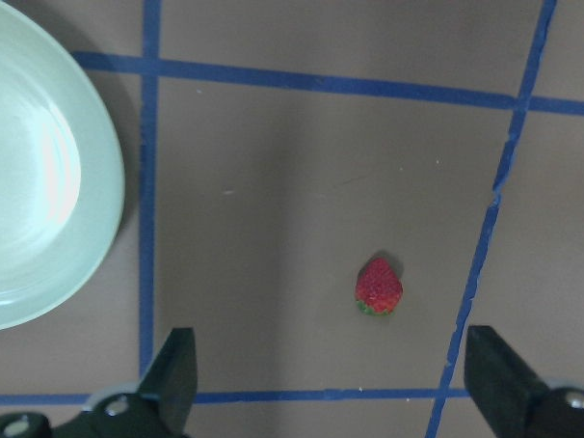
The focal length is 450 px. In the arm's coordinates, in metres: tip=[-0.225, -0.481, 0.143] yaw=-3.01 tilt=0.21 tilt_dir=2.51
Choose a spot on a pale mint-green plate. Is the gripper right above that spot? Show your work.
Pale mint-green plate: at (52, 171)
Where the gripper would land: (283, 210)
Error right in the picture ~ -0.137 m
Error up in the picture ~ 0.035 m
Picture right, in the arm's axes = (cos(yaw), sin(yaw)) = (cos(-3.01), sin(-3.01)) = (-0.991, -0.131)
Picture up, in the arm's axes = (-sin(yaw), cos(yaw)) = (0.131, -0.991)
Move = error right * picture right + error up * picture up = -0.137 * (-0.991, -0.131) + 0.035 * (0.131, -0.991) = (0.140, -0.017) m
Goal = tip + move = (-0.225, -0.481) + (0.140, -0.017) = (-0.085, -0.498) m
Distance to move = sqrt(0.140**2 + (-0.017)**2) = 0.141 m
Lined up (within 0.02 m)? 0.141 >= 0.02, so no
